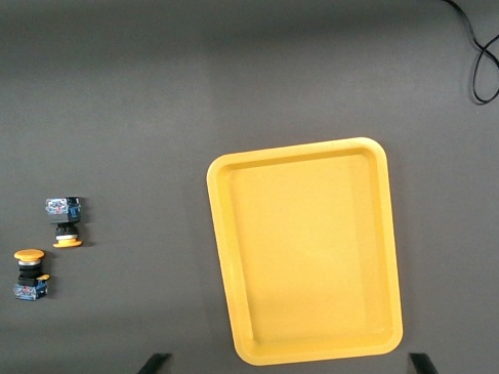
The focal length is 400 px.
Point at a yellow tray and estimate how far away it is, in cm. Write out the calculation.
Position in the image: (224, 287)
Endpoints: (294, 145), (317, 360)
Size in pixels = sqrt((317 - 294)^2 + (360 - 145)^2) = 216 px
True size: about 33.8 cm
Distance = focal length * true size / size in pixels = 400 * 33.8 / 216 = 62.6 cm
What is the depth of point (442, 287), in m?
0.62
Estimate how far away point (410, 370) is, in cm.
14.2
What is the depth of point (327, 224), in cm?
61.7
